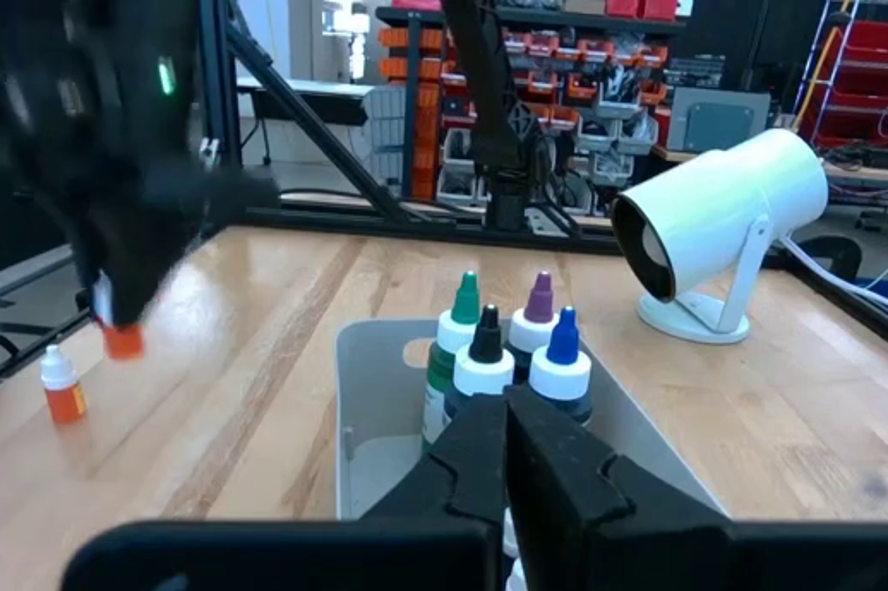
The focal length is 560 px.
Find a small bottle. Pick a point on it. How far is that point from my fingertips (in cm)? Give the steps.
Where the fingertips would meet: at (502, 405), depth ≈ 10.9 cm
Small bottle: at (59, 374), depth ≈ 33.2 cm
Ahead = object depth - fingertip depth = 33.2 - 10.9 = 22.3 cm
Right of the fingertips ≈ -24.5 cm
Down from the fingertips ≈ 2.0 cm
Straight-line distance = sqrt(ahead^2 + right^2 + down^2) = sqrt(22.3^2 + (-24.5)^2 + 2.0^2) = 33.2 cm
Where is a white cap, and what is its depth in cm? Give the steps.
Position in the image: (558, 382)
Edge pixels: (530, 370), (589, 379)
Span in pixels = sqrt((589 - 530)^2 + (379 - 370)^2) = 60 px
True span ≈ 2.6 cm
Distance = focal length * true span / span in pixels = 560 * 2.6 / 60 = 24.3 cm
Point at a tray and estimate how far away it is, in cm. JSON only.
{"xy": [383, 384], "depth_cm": 33.7}
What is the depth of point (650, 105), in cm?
204.7
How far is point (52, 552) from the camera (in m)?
0.256
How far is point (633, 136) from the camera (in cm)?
205.0
